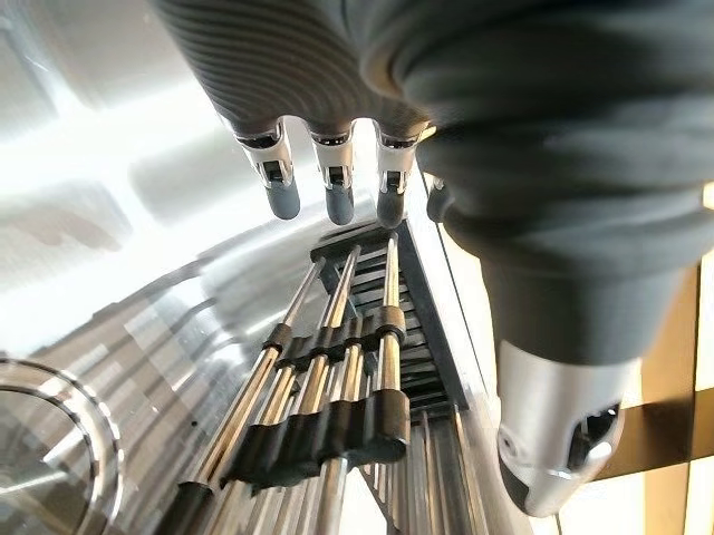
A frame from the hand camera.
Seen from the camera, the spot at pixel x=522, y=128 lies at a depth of 4.8 cm.
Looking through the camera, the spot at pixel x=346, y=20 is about 5.9 cm away.
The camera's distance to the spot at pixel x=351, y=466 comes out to 10.1 cm.
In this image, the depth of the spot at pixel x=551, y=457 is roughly 7.3 cm.
